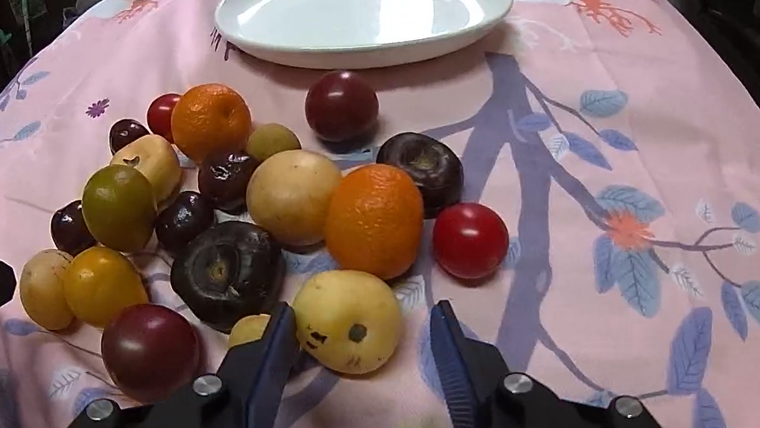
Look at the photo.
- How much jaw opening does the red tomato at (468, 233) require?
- 1.2 inches
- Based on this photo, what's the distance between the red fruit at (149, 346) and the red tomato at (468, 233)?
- 5.0 inches
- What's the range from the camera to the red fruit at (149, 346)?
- 4.6 inches
